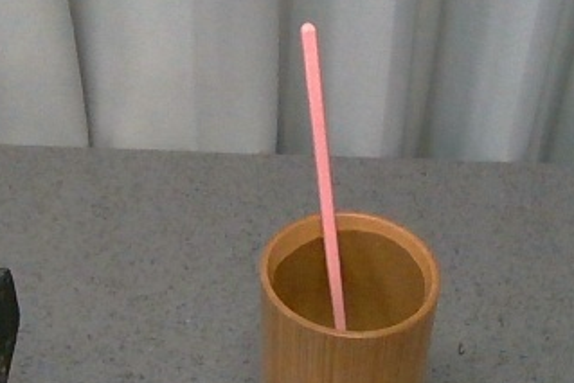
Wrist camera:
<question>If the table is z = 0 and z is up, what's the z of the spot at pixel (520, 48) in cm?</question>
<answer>10 cm.</answer>
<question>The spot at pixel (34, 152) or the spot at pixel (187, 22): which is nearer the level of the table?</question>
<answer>The spot at pixel (34, 152).</answer>
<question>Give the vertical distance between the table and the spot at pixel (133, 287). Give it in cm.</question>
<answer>0 cm.</answer>
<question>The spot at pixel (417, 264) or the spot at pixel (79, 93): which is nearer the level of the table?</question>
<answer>The spot at pixel (79, 93).</answer>
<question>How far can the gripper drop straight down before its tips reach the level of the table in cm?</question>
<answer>28 cm.</answer>
